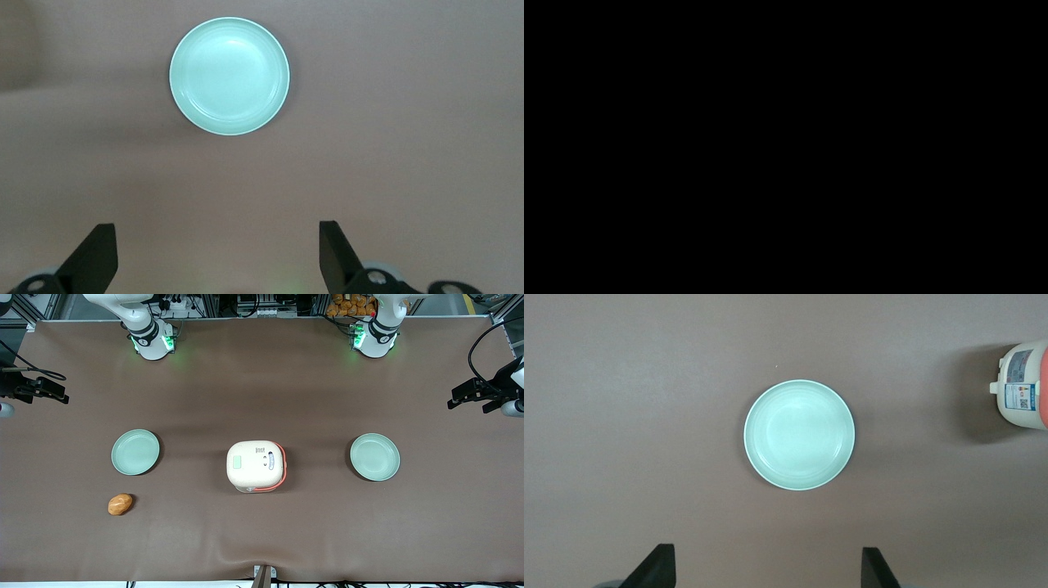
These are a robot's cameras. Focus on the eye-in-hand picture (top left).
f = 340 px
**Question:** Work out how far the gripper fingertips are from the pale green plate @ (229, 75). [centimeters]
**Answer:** 43 cm

